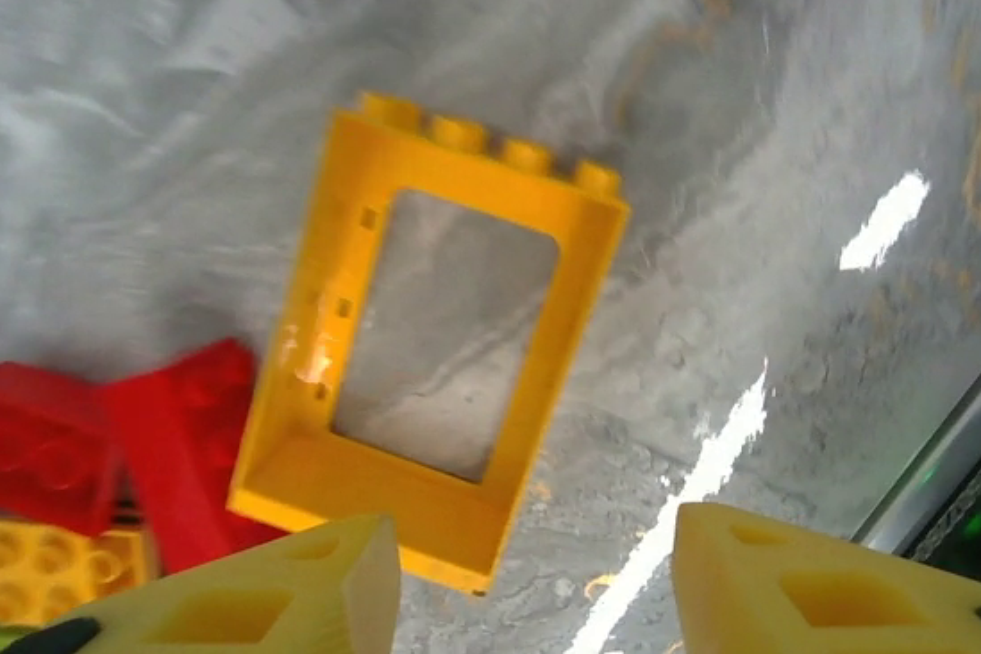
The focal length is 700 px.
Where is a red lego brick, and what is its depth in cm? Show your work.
Pixel: (34, 452)
Endpoints: (18, 514), (50, 372)
Size in the image = sqrt((50 - 18)**2 + (514 - 372)**2) = 146 px
Physical size ~ 3.8 cm
Depth = focal length * physical size / size in the image = 700 * 3.8 / 146 = 18.2 cm
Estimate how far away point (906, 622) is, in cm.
6.3
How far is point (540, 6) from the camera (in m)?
0.17
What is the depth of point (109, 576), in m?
0.19
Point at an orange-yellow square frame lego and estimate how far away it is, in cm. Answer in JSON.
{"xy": [304, 476], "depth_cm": 17.1}
